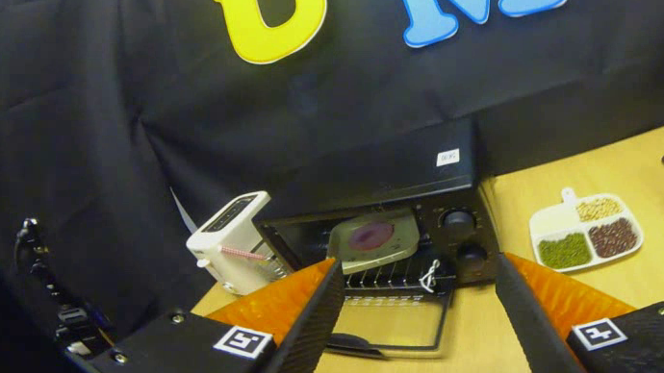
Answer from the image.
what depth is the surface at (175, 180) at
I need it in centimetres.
It's roughly 95.0 cm from the lens.
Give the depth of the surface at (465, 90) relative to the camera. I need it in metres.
Maybe 0.505 m.
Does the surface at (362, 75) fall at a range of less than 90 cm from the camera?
yes
